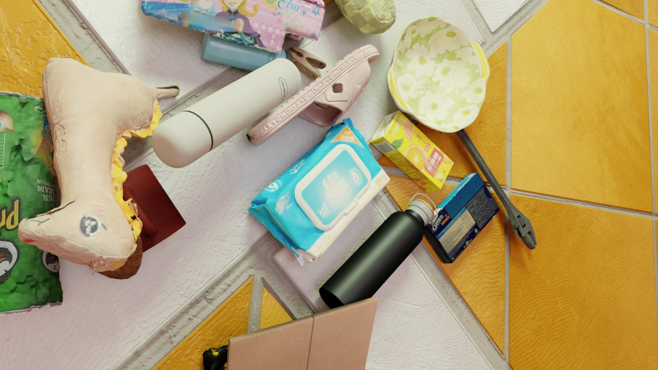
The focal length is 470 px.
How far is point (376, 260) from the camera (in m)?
0.667
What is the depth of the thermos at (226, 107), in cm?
55.4
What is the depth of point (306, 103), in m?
0.626
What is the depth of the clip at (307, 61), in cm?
69.3
